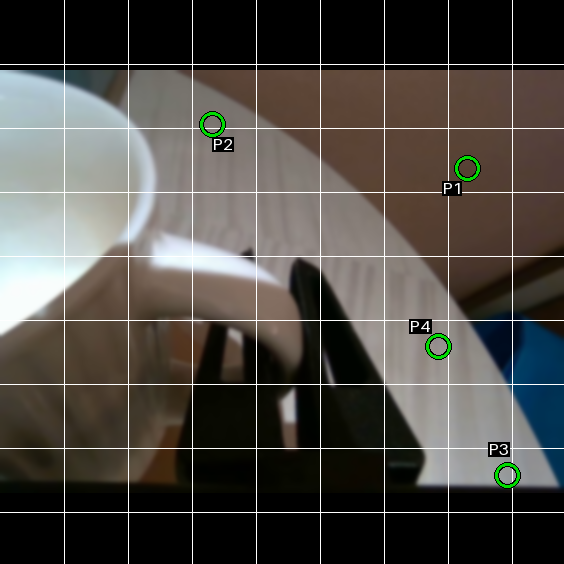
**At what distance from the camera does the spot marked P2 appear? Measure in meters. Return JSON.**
{"answer_m": 0.237}

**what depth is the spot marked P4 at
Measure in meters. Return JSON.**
{"answer_m": 0.212}

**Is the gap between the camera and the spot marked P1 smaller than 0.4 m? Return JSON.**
{"answer": true}

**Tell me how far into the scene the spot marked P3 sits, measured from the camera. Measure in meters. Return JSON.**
{"answer_m": 0.186}

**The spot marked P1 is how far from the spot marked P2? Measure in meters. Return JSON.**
{"answer_m": 0.228}

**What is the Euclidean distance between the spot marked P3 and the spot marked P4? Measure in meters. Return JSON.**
{"answer_m": 0.065}

